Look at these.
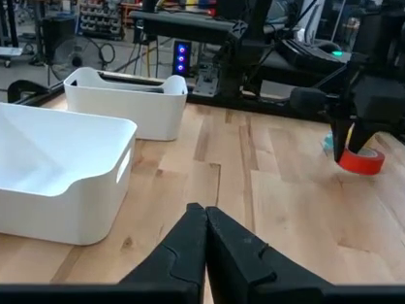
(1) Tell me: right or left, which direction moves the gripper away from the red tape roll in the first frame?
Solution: left
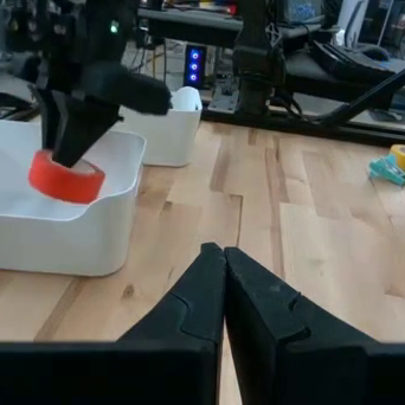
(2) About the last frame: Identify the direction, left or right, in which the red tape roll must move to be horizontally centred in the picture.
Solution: right
